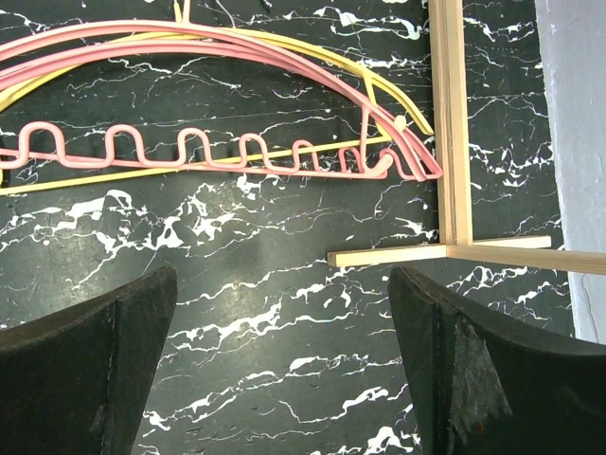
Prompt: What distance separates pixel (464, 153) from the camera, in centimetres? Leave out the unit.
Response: 36.8

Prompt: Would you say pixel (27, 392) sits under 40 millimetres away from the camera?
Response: no

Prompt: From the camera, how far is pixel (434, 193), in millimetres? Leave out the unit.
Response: 409

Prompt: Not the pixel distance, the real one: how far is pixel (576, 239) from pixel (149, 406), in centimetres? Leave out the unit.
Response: 51.5

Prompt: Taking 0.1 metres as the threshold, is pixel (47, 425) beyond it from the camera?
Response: no

